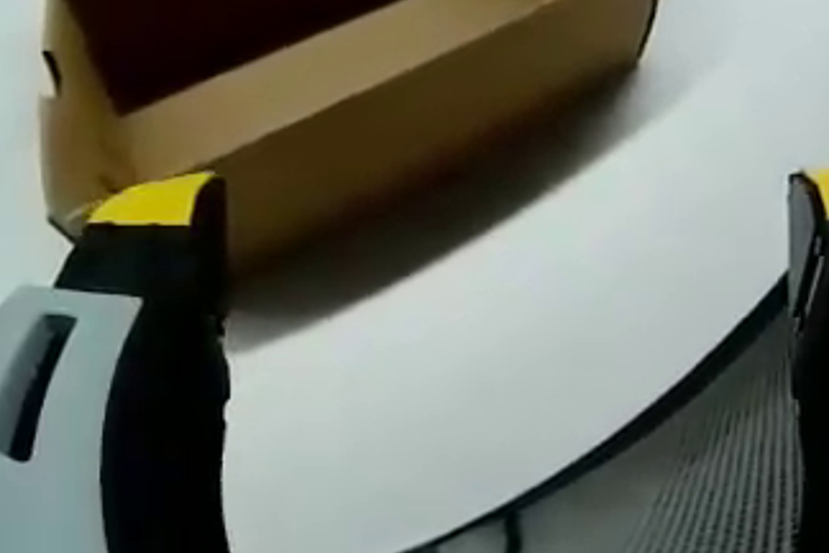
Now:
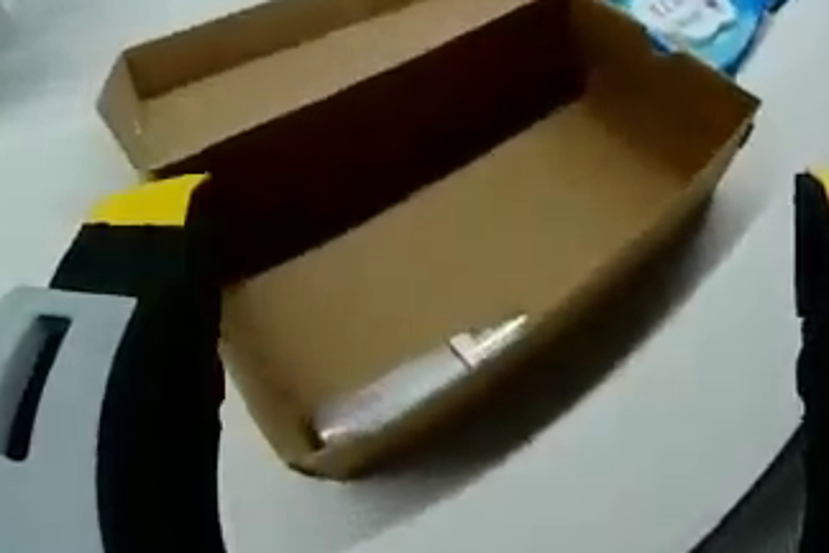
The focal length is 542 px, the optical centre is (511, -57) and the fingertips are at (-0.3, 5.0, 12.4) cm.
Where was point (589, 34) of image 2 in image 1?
out of view
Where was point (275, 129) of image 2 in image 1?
out of view
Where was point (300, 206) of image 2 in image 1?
[202, 30]
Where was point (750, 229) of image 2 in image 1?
[685, 100]
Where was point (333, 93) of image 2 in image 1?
out of view
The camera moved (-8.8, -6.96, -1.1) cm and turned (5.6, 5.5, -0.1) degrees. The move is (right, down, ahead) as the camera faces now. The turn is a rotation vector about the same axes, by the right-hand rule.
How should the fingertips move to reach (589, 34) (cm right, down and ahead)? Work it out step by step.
Match in image 1: out of view, so can't triangulate
Estimated depth ≈ 36.0 cm
Right of the camera = (x − centre x) × depth / focal length = (589 − 511) × 36.0 / 542 = 5.2 cm
Down from the camera = (y − centre y) × depth / focal length = (34 − (-57)) × 36.0 / 542 = 6.0 cm
From the fingertips = (right, down, depth) − fingertips = (5.2, 6.0, 36.0) − (-0.3, 5.0, 12.4) = (5.5, 1.0, 23.6) cm
Is that point where the fingertips would close? no
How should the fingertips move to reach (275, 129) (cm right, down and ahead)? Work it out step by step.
Match in image 1: out of view, so can't triangulate
Estimated depth ≈ 23.9 cm
Right of the camera ≈ -11.7 cm
Down from the camera ≈ 9.2 cm
From the fingertips = (right, down, depth) − fingertips = (-11.7, 9.2, 23.9) − (-0.3, 5.0, 12.4) = (-11.4, 4.2, 11.5) cm
Is that point where the fingertips would close? no
